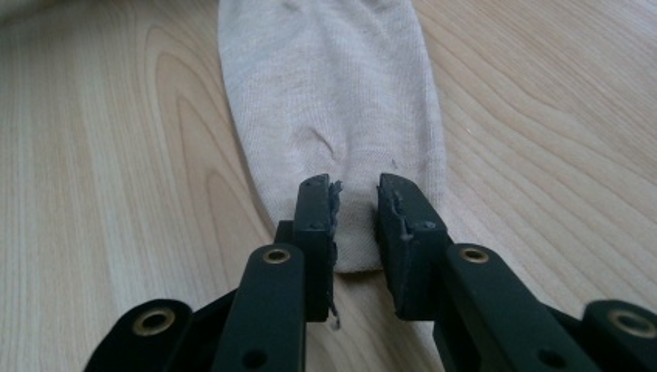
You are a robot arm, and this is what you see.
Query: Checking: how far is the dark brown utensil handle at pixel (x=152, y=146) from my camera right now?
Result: This image doesn't seem to have a dark brown utensil handle in it.
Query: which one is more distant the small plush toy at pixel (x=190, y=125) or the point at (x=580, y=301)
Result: I'd need a view that shows the small plush toy, and this one doesn't.
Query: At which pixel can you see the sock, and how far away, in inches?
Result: (x=333, y=93), 5.2 inches
